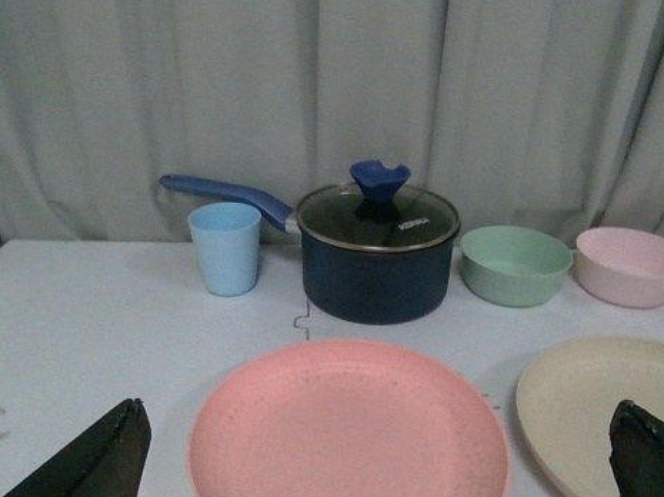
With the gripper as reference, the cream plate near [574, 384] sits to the right.
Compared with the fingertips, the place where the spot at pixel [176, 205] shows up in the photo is higher.
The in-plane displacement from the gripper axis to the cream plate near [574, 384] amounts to 21 cm to the right and 24 cm down.
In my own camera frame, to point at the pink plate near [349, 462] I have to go down.
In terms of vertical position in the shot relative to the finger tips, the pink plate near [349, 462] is further down.
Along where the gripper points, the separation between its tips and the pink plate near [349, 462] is 22 cm.
